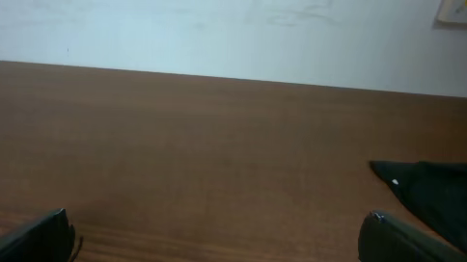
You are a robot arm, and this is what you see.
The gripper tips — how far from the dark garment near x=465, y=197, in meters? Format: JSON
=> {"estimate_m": 0.382}
